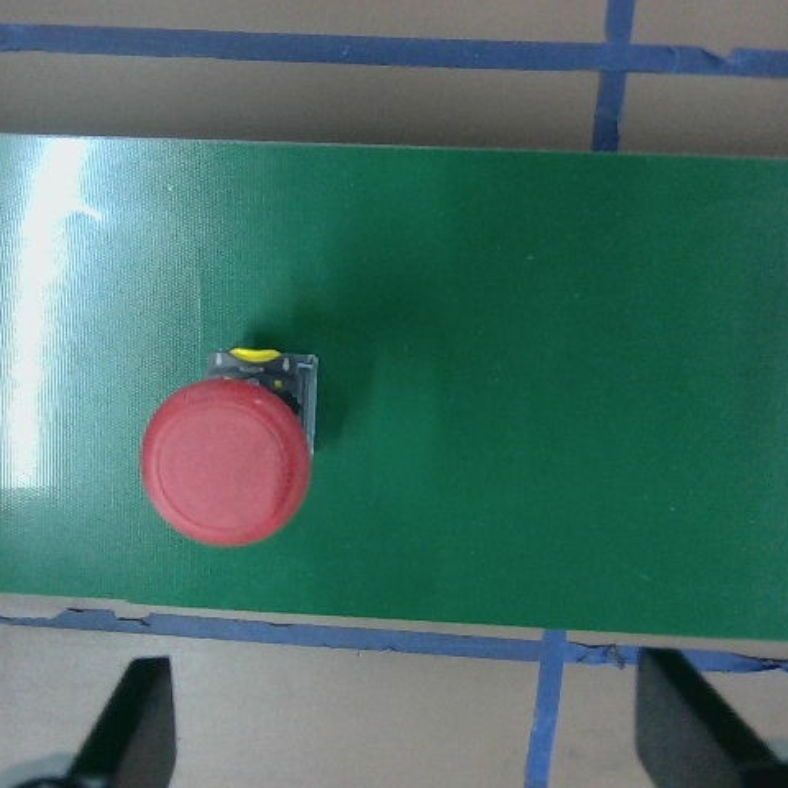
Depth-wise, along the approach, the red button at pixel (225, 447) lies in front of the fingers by 0.028 m.
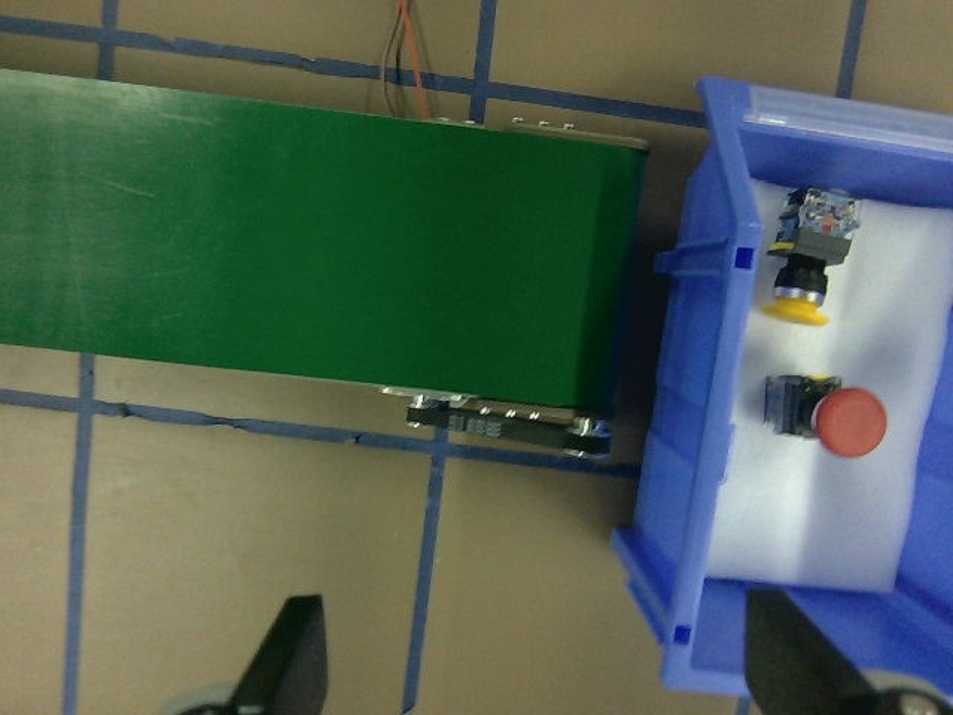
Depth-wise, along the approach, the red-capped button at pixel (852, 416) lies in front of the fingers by 0.209 m.
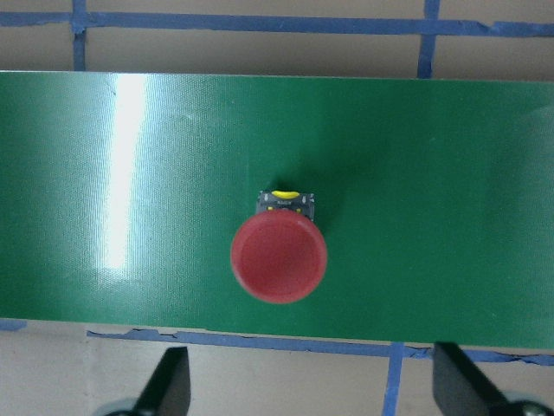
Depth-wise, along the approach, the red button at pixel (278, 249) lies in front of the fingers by 0.022 m.
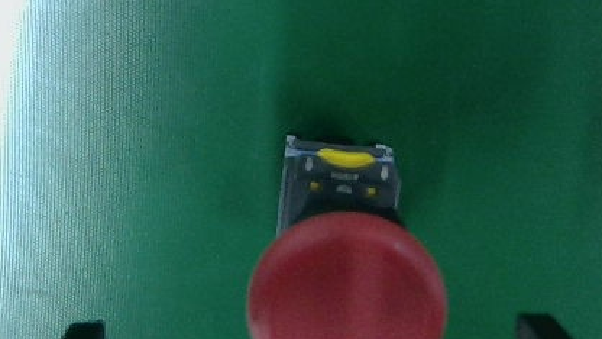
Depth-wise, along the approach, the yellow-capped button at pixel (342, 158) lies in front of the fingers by 0.025 m.
